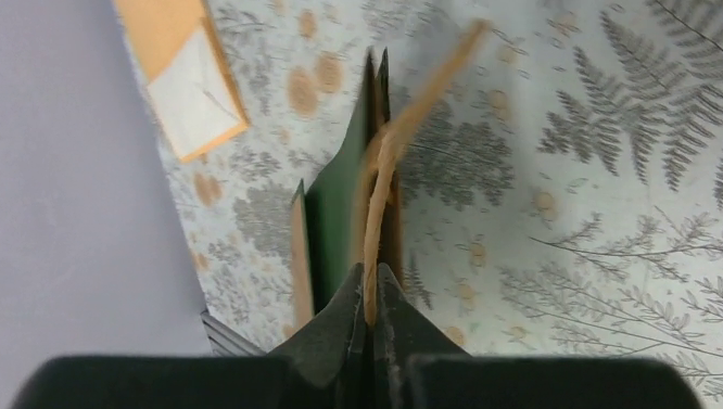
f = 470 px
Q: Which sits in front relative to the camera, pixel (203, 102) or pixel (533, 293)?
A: Pixel (533, 293)
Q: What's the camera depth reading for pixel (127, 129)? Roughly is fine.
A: 67cm
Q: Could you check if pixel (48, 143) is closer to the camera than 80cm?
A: Yes
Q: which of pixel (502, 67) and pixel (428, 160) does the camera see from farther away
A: Pixel (428, 160)
